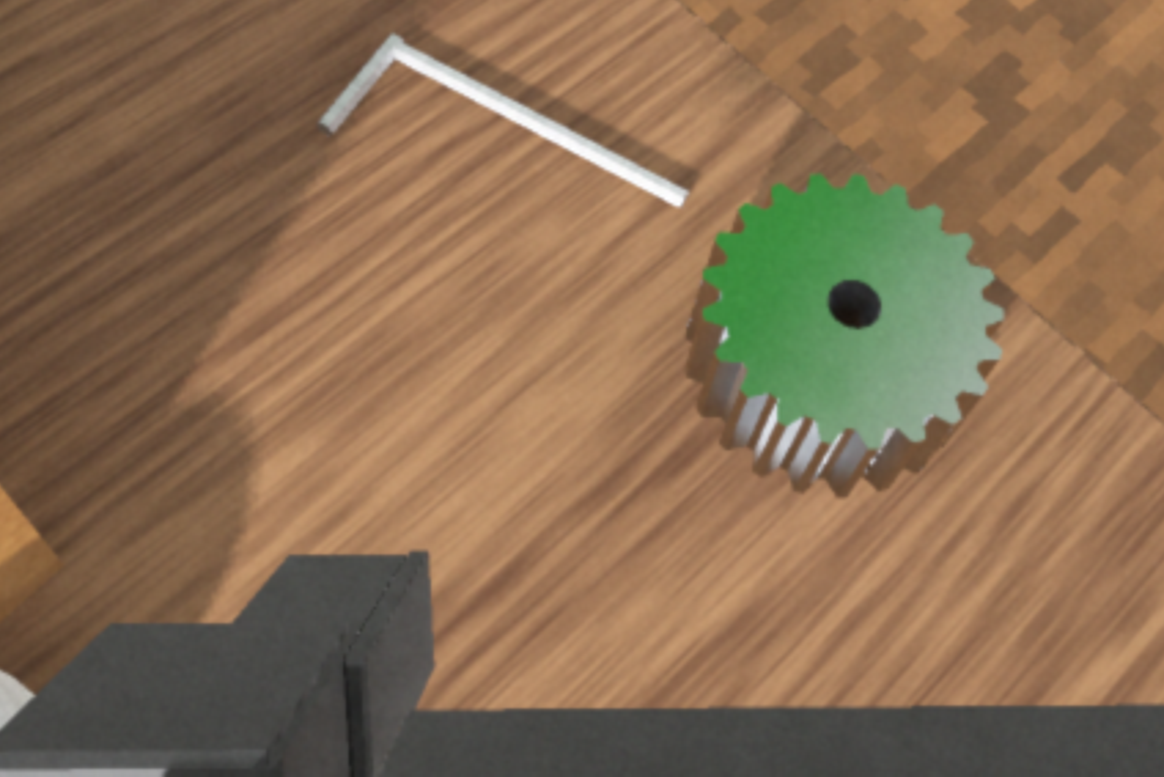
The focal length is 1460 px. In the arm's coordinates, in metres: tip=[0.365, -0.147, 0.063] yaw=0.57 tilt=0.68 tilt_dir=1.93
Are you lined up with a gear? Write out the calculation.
Gear: pixel (824, 369)
Where the gripper would land, going straight down: (726, 738)
Error right in the picture ≈ 0.014 m
Error up in the picture ≈ 0.053 m
Picture right, in the arm's axes = (cos(yaw), sin(yaw)) = (cos(0.57), sin(0.57)) = (0.842, 0.540)
Picture up, in the arm's axes = (-sin(yaw), cos(yaw)) = (-0.540, 0.842)
Move = error right * picture right + error up * picture up = 0.014 * (0.842, 0.540) + 0.053 * (-0.540, 0.842) = (-0.017, 0.052) m
Target = tip + move = (0.365, -0.147) + (-0.017, 0.052) = (0.348, -0.095) m
Distance to move = sqrt((-0.017)^2 + 0.052^2) = 0.055 m
Lined up (within 0.02 m)? 0.055 >= 0.02, so no
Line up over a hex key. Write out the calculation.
Hex key: pixel (495, 102)
Where the gripper would land, going straight down: (726, 738)
Error right in the picture ≈ -0.041 m
Error up in the picture ≈ 0.113 m
Picture right, in the arm's axes = (cos(yaw), sin(yaw)) = (cos(0.57), sin(0.57)) = (0.842, 0.540)
Picture up, in the arm's axes = (-sin(yaw), cos(yaw)) = (-0.540, 0.842)
Move = error right * picture right + error up * picture up = -0.041 * (0.842, 0.540) + 0.113 * (-0.540, 0.842) = (-0.096, 0.073) m
Target = tip + move = (0.365, -0.147) + (-0.096, 0.073) = (0.269, -0.074) m
Distance to move = sqrt((-0.096)^2 + 0.073^2) = 0.121 m
Lined up already (within 0.02 m)? 0.121 >= 0.02, so no
